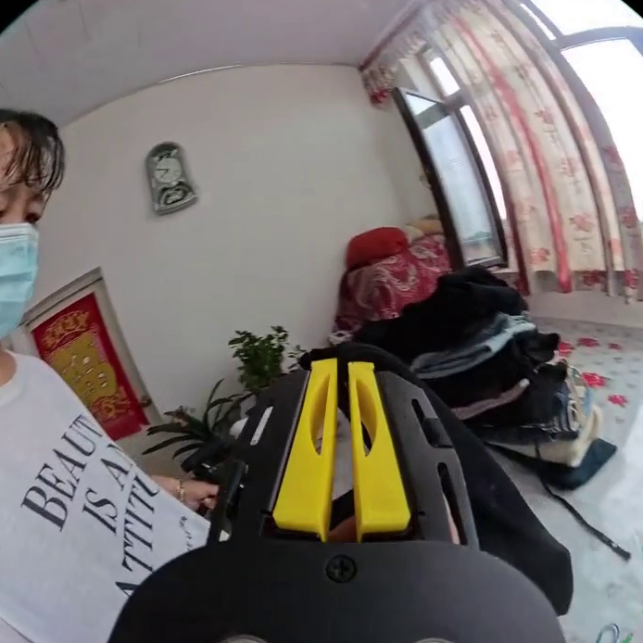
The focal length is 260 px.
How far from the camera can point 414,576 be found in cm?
3.3

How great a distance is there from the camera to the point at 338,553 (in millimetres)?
39

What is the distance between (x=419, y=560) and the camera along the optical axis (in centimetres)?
3.6

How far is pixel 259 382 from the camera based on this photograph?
1.20 metres

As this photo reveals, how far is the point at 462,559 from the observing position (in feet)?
0.11

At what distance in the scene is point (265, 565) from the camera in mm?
37

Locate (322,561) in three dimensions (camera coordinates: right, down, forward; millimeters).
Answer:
(0, 48, 37)

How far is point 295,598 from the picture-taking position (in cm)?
3.0

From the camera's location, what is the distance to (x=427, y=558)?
3.6 centimetres

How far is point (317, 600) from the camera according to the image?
3.0cm
